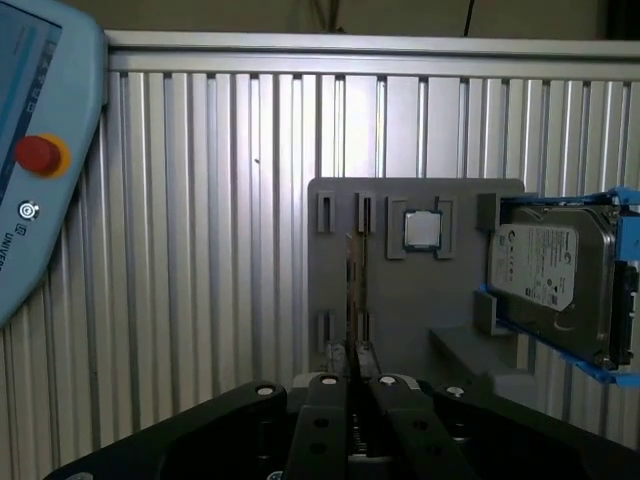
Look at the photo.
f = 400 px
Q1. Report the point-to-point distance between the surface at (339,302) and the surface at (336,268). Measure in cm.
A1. It comes to 3.3 cm.

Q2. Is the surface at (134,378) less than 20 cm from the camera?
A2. nope

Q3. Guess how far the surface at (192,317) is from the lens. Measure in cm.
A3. Close to 37.9 cm.

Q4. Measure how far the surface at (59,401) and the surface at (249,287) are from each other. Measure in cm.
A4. That's roughly 21.9 cm.

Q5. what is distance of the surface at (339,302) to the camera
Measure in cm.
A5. That's 37.5 cm.

